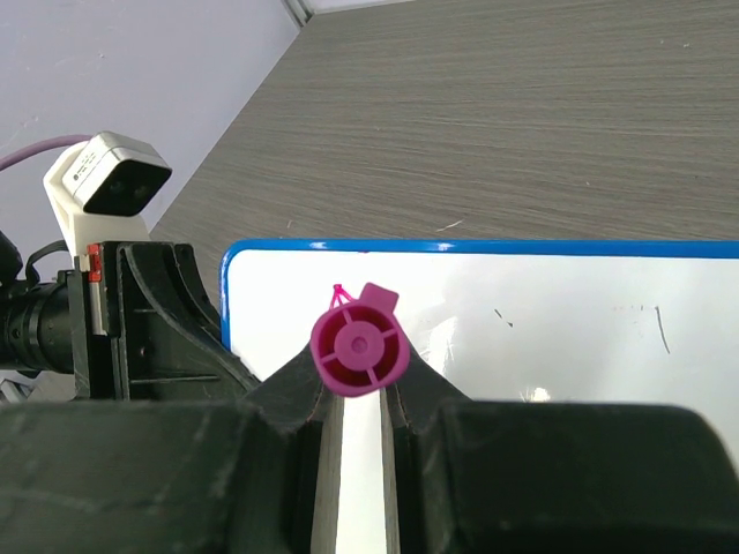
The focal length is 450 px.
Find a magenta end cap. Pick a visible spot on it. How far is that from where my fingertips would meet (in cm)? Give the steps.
Where the fingertips would meet: at (362, 331), depth ≈ 14.9 cm
Magenta end cap: at (360, 349), depth ≈ 8.3 cm
Ahead = object depth - fingertip depth = 8.3 - 14.9 = -6.6 cm
Right of the fingertips ≈ 0.1 cm
Down from the fingertips ≈ -0.5 cm
Total distance = √(ahead² + right² + down²) = √((-6.6)² + 0.1² + (-0.5)²) = 6.6 cm
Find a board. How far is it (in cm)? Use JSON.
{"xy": [520, 320], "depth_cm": 18.5}
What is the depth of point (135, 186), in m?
0.254
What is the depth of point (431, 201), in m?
0.407
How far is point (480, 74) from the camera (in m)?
0.461
